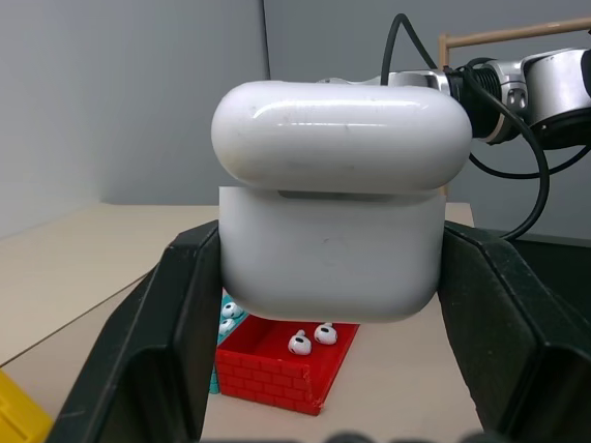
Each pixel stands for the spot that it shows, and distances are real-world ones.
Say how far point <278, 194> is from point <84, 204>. approximately 37.0 in
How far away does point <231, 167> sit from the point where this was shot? approximately 3.0 in
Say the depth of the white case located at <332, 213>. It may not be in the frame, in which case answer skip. approximately 3.3 in
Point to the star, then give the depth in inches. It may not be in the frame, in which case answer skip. skip
